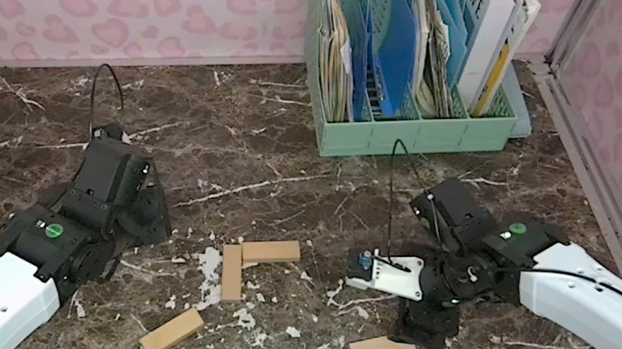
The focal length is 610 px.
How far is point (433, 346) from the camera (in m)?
0.738
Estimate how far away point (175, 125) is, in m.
1.133
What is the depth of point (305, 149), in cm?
109.7
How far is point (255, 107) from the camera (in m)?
1.165
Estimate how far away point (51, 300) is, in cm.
52.2
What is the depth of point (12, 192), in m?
1.049
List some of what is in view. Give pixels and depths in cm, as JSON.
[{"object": "wooden block", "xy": [165, 336], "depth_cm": 87.9}, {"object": "green file organizer", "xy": [410, 46], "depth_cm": 100.2}, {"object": "blue folder in organizer", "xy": [398, 88], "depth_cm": 115.2}, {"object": "white book in organizer", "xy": [482, 74], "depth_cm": 106.0}]
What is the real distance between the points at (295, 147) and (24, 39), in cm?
58.9
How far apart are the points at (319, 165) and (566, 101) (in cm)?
55.7
